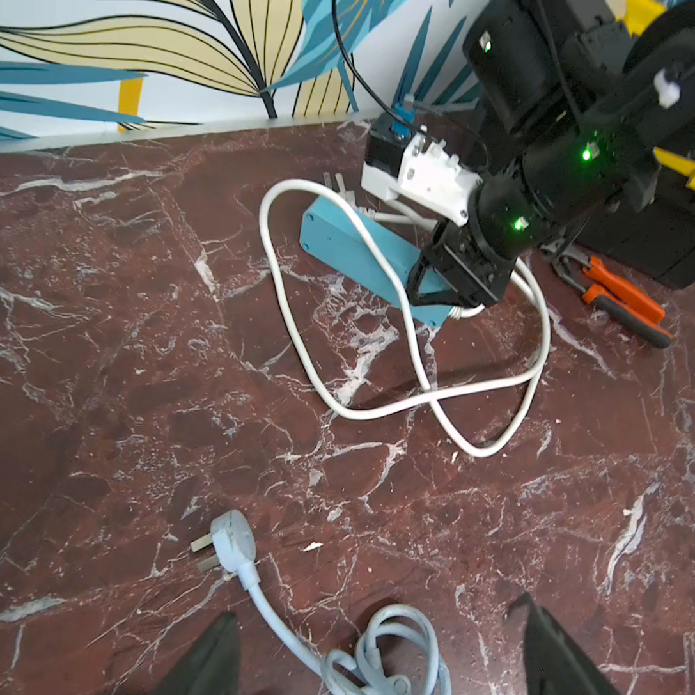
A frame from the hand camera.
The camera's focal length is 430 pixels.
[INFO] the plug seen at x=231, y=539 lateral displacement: left: 0.10 meters
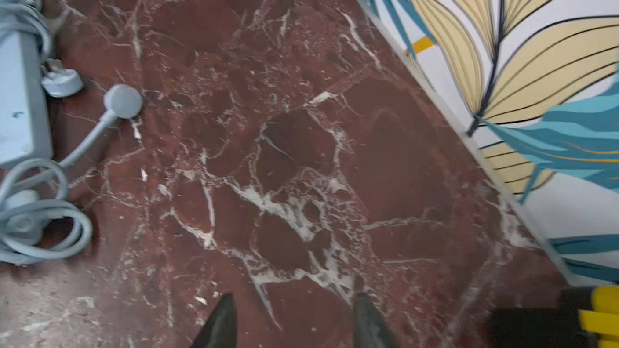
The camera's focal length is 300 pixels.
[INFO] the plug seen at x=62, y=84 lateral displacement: left: 0.27 meters
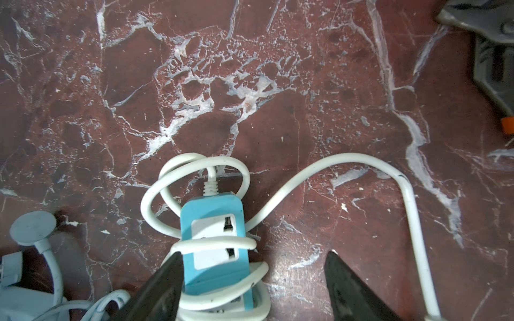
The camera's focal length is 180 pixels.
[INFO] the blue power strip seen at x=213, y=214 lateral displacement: left: 0.03 meters
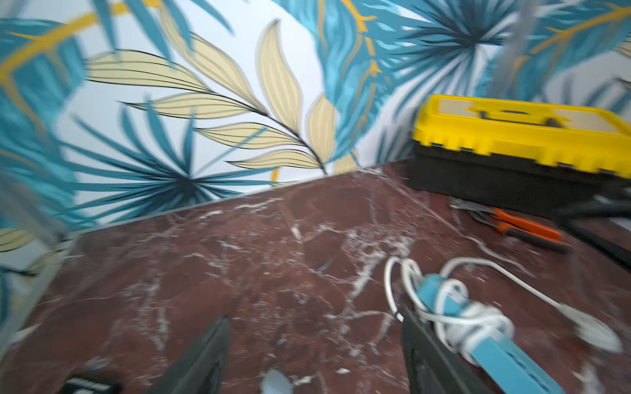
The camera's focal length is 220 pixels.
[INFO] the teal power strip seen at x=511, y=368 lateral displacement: right: 0.21 meters
